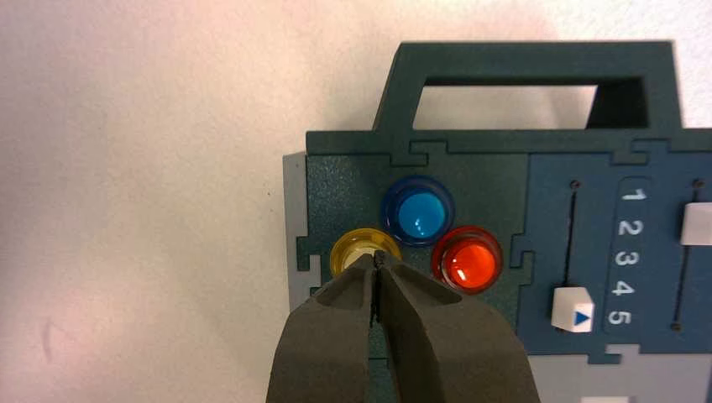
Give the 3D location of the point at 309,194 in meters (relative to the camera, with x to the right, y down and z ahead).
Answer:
(-0.018, -0.004, 0.160)

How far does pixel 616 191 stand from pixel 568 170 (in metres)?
0.025

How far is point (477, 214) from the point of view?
0.529 ft

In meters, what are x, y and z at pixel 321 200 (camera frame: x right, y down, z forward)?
(-0.013, -0.002, 0.160)

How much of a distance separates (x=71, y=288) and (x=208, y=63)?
19.1 centimetres

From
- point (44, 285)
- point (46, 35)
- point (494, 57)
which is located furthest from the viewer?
point (44, 285)

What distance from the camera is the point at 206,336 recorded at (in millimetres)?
265

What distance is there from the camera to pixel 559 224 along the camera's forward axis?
0.533 feet

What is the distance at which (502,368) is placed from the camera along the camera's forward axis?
0.229 feet

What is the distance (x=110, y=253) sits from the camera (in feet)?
0.833

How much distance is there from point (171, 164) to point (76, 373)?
0.182m

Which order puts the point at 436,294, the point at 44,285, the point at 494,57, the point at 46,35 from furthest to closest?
1. the point at 44,285
2. the point at 46,35
3. the point at 494,57
4. the point at 436,294

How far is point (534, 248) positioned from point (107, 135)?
10.59 inches

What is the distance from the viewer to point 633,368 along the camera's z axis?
17.6 cm

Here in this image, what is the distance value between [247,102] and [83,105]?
0.360 ft

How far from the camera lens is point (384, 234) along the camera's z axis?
6.37 inches

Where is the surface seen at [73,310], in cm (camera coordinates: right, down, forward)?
(-20.5, 7.9, 26.1)

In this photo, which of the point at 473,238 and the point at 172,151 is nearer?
the point at 473,238

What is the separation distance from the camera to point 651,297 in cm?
16.9

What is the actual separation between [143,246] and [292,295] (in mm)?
148

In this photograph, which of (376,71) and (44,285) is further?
(44,285)

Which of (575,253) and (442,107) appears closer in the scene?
(575,253)

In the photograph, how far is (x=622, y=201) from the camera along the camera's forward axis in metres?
0.161
